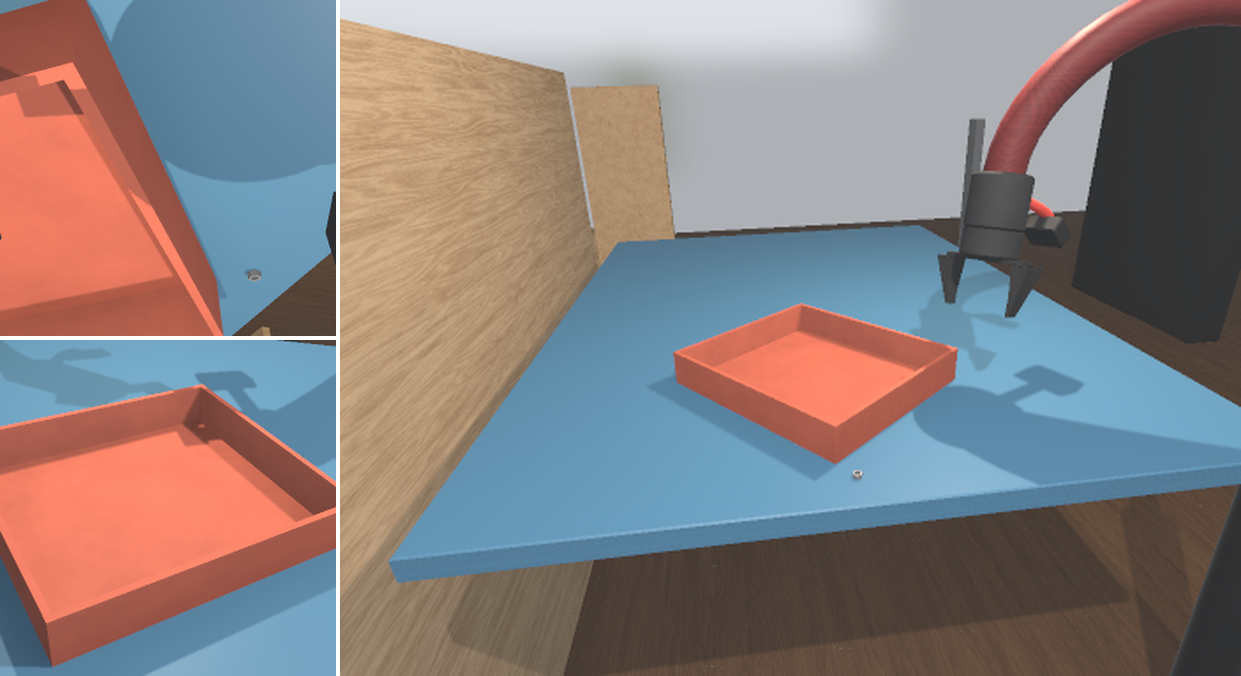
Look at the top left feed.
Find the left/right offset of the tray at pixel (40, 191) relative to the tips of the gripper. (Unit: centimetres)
Left by 8.3 cm
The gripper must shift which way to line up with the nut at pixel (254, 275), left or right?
Right
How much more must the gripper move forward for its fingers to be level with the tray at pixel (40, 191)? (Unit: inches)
About 5.1 in
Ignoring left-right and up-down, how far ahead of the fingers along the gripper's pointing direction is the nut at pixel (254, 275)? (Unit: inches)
About 6.5 in
